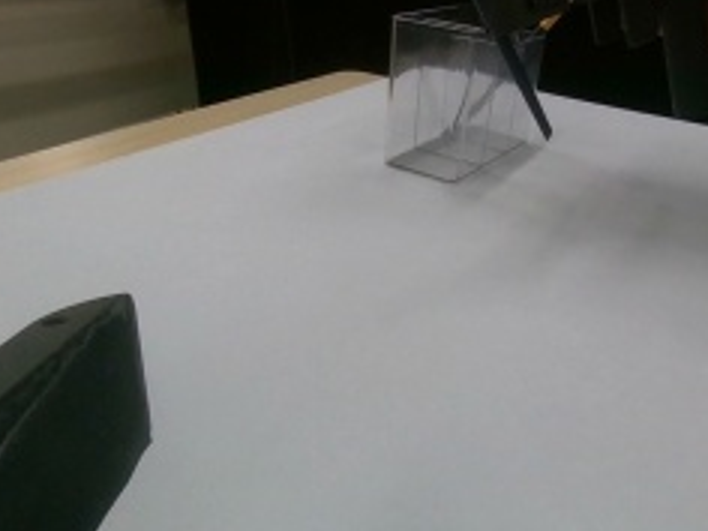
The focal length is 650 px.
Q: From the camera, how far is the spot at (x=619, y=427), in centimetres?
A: 23.7 centimetres
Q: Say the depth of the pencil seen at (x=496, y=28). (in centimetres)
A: 30.9 centimetres
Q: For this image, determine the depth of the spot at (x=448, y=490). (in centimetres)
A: 21.0 centimetres
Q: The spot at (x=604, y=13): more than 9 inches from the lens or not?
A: yep
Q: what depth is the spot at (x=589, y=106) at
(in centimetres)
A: 62.8 centimetres
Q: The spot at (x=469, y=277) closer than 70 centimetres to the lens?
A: yep
